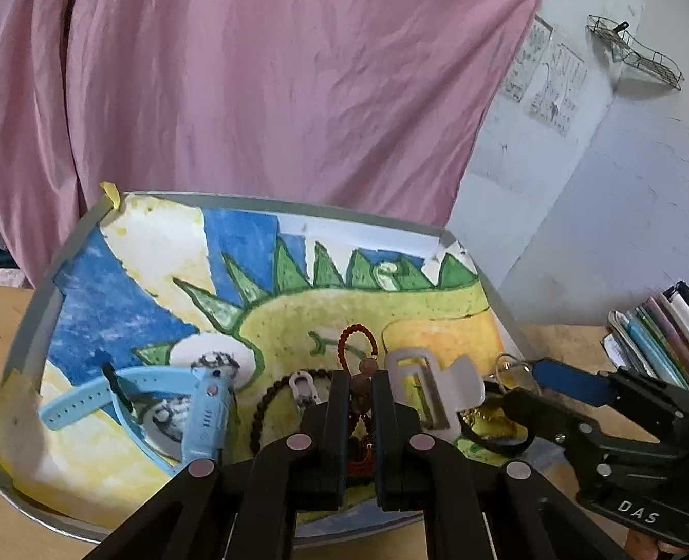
[INFO] the spot at (377, 152) depth estimate: 66 cm.
[INFO] the spot at (203, 380) depth estimate: 12 cm.
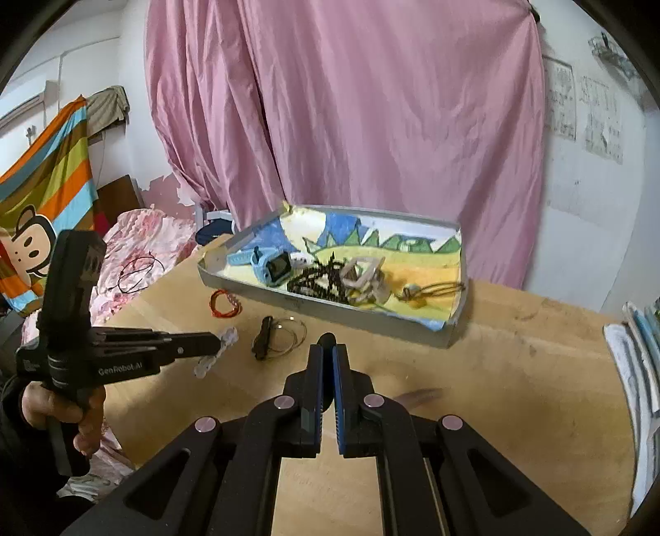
[INFO] the spot at (314, 375) depth estimate: 10 cm.
[INFO] the spot at (268, 302) depth estimate: 30 cm.
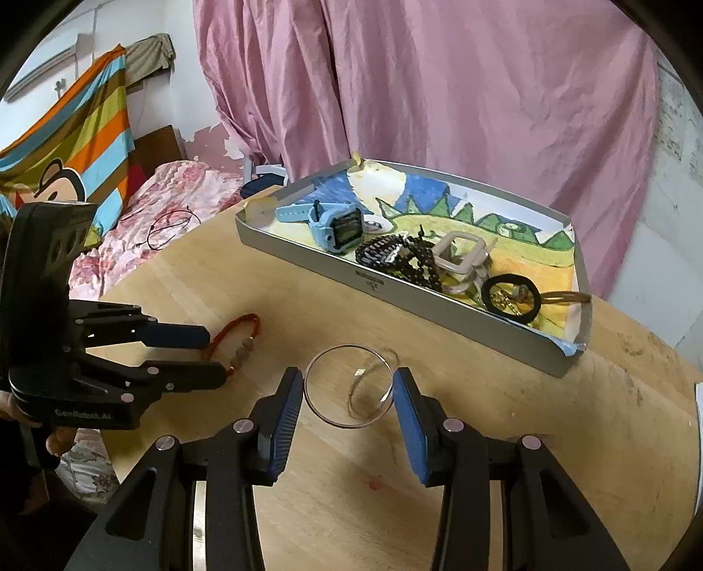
[INFO] the spot at (154, 149) depth estimate: 158 cm.
[INFO] the spot at (500, 215) depth estimate: 30 cm.
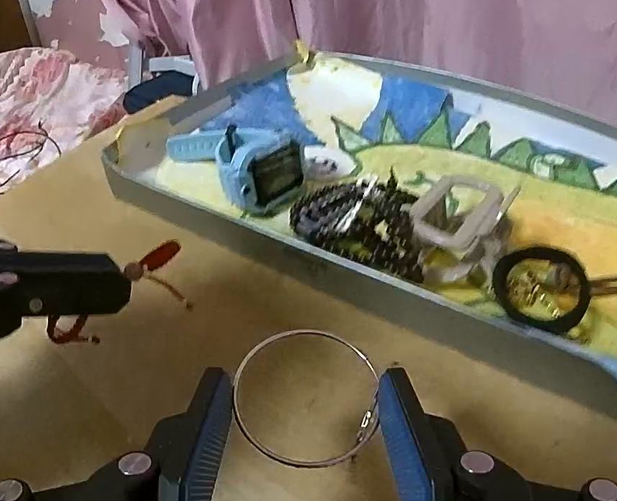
[INFO] the spot at (69, 109) depth estimate: 128 cm.
[INFO] the spot at (320, 245) depth estimate: 23 cm.
